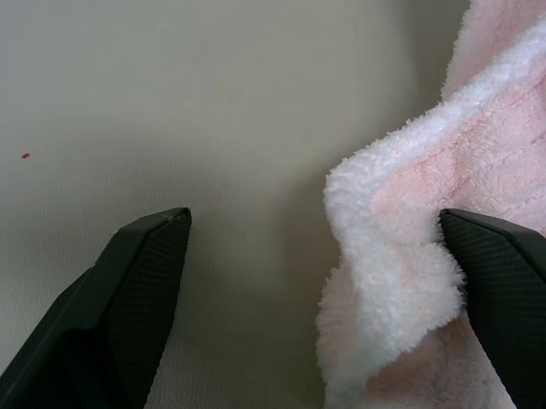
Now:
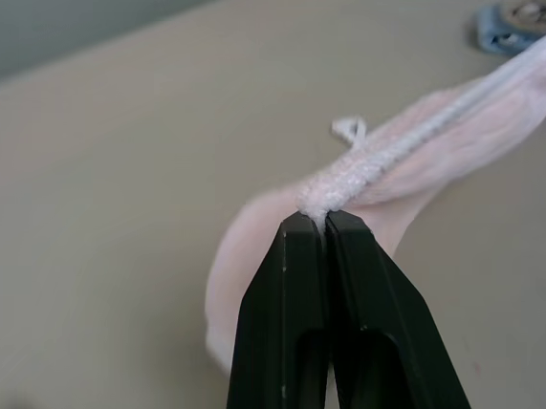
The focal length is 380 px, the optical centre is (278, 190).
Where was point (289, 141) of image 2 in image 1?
out of view
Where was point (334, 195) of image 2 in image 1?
moved
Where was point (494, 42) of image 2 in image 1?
out of view
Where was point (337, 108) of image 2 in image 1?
out of view
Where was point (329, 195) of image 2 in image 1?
moved
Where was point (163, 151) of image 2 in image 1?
out of view
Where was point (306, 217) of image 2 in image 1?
on the gripper
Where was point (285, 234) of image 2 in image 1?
on the gripper
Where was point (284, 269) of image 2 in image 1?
on the gripper
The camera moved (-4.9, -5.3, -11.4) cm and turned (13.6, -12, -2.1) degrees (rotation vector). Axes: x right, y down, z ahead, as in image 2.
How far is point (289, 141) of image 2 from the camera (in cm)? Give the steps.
Match in image 1: out of view, so can't triangulate
Depth by eye: about 34.3 cm
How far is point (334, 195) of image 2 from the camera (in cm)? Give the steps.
Match in image 1: it moved, so can't triangulate
Depth by eye: about 9.7 cm
